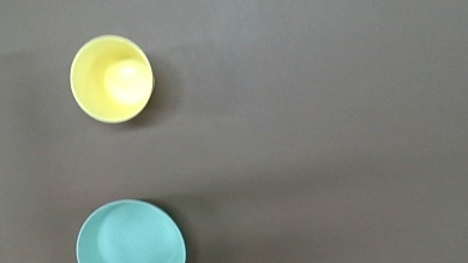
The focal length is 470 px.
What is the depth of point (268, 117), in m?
0.507
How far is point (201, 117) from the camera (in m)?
0.511
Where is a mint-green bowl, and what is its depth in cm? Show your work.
Pixel: (130, 247)
Opposite edges: (77, 252), (185, 252)
Size in the image = 185 − 77 = 108 px
True size ≈ 12.4 cm
Depth = focal length × true size / size in the image = 470 × 12.4 / 108 = 54.0 cm
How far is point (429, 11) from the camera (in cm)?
47.0
